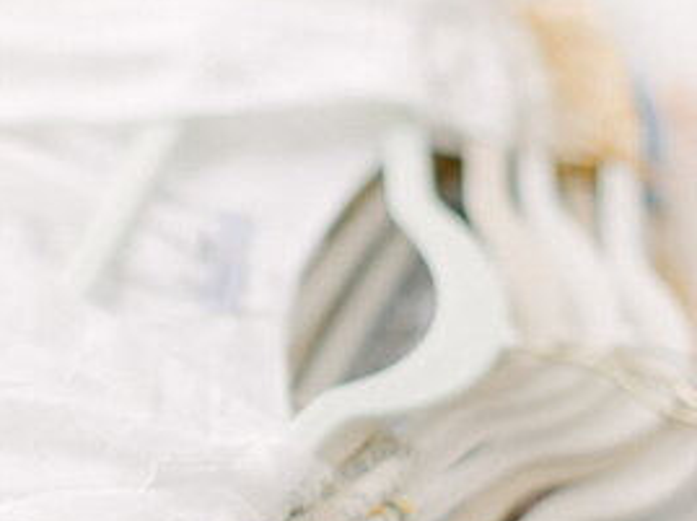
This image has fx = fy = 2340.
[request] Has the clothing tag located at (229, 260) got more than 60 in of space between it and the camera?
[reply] No
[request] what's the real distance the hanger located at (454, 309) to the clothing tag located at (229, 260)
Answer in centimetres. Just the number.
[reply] 11.6
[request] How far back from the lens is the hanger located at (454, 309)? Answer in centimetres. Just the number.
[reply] 103.9
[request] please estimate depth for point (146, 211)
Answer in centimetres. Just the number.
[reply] 111.8
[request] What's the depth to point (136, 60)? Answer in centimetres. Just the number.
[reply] 118.0
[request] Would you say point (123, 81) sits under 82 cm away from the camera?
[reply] No
